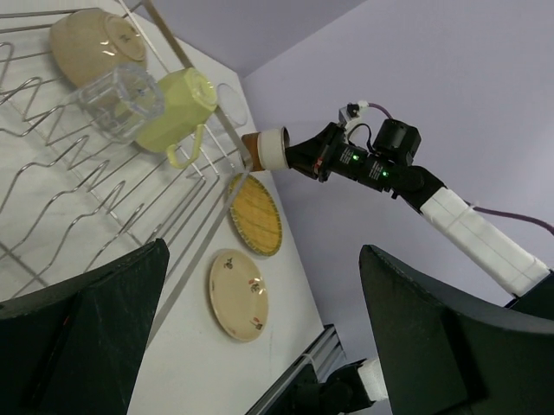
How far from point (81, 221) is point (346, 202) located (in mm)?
600

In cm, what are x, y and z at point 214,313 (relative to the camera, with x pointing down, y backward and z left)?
(15.7, -51.2, 9.3)

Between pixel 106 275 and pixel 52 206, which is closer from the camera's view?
pixel 106 275

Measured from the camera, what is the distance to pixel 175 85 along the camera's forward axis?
16.42 inches

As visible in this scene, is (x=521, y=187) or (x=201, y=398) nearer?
(x=201, y=398)

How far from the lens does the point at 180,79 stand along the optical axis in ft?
1.369

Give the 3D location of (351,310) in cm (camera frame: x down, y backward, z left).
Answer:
(25.1, -84.0, -18.9)

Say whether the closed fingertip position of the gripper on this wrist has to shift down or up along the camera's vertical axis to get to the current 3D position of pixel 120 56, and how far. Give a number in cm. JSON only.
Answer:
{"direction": "up", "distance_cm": 19.9}

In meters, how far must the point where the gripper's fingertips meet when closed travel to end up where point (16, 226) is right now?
0.295

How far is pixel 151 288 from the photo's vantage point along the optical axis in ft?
0.432

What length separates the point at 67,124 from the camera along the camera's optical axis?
1.305ft

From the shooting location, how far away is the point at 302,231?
886 mm

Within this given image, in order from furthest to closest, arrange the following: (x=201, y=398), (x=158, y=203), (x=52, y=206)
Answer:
(x=158, y=203)
(x=201, y=398)
(x=52, y=206)

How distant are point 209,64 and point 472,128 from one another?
0.599 meters

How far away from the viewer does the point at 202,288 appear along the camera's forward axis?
0.509 meters

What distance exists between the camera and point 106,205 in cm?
40.0

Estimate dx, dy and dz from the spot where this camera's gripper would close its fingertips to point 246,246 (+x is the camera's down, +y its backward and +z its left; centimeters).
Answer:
(5.3, -49.8, 5.0)

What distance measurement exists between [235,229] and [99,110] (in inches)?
13.06

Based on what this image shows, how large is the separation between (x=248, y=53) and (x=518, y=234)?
0.732 m

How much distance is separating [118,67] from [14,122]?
0.123m

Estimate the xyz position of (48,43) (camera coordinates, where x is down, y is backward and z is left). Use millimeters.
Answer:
(-207, -417, 283)

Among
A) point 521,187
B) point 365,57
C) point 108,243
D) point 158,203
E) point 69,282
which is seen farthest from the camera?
point 365,57

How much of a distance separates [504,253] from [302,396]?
1.279 feet

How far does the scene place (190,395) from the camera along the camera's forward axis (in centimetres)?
42.5

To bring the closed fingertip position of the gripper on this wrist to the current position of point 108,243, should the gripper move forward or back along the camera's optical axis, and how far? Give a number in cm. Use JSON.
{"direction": "forward", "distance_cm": 24.4}

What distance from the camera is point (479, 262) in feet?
1.597

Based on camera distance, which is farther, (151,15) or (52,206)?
(151,15)
